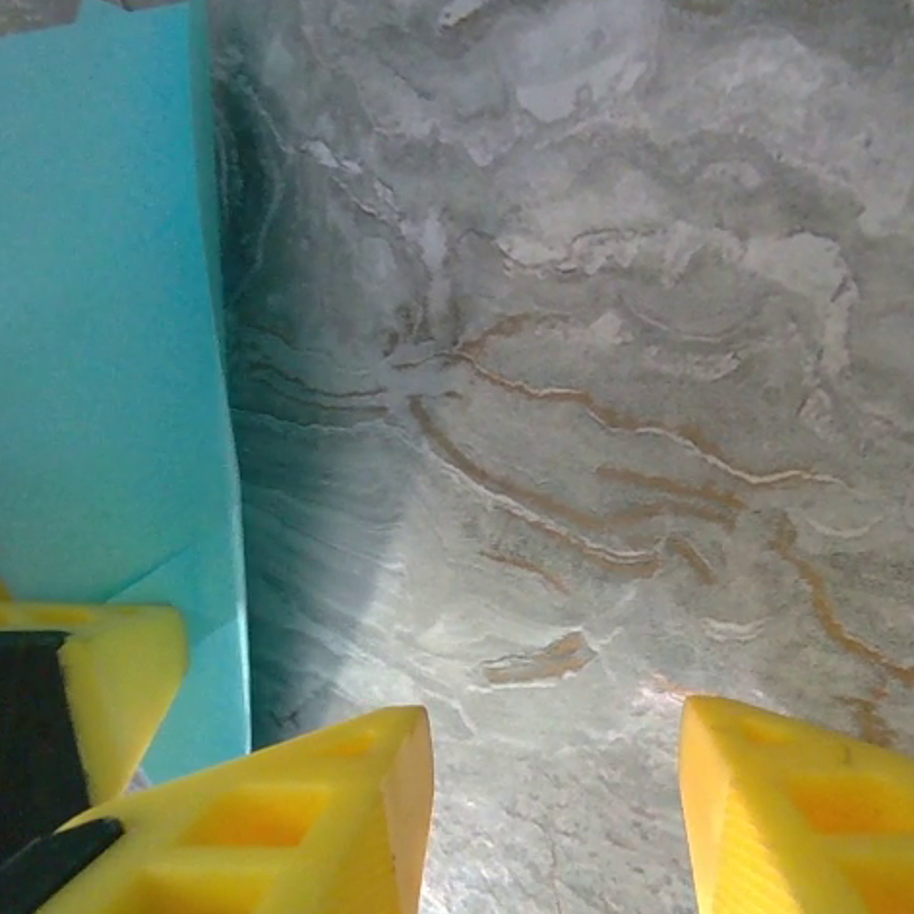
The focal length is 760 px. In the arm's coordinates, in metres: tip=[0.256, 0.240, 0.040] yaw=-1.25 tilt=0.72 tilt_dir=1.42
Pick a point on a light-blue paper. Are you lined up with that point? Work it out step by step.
Light-blue paper: at (84, 459)
Going straight down, the gripper lands at: (655, 672)
Gap right in the image: about -0.112 m
Gap up in the image: about 0.028 m
Image right, in the arm's axes = (cos(yaw), sin(yaw)) = (cos(-1.25), sin(-1.25)) = (0.315, -0.949)
Image up, in the arm's axes = (-sin(yaw), cos(yaw)) = (0.949, 0.315)
Move = gap right * image right + gap up * image up = -0.112 * (0.315, -0.949) + 0.028 * (0.949, 0.315) = (-0.009, 0.115) m
New position = tip + move = (0.256, 0.240) + (-0.009, 0.115) = (0.247, 0.355) m
Length of the move = sqrt((-0.009)^2 + 0.115^2) = 0.115 m
Lined up (within 0.02 m)? 0.115 >= 0.02, so no
